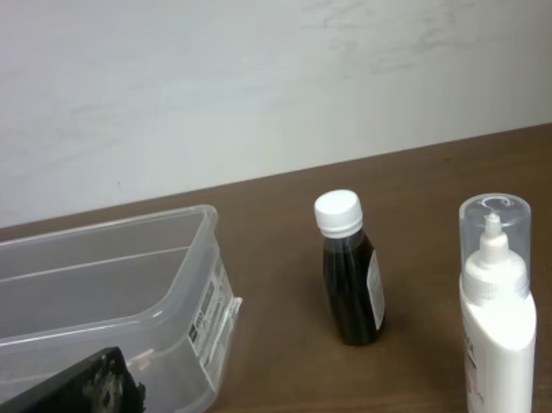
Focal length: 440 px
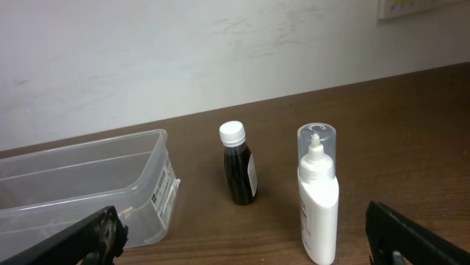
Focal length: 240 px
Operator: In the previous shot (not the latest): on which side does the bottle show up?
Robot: Right
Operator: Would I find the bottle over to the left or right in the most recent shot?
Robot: Right
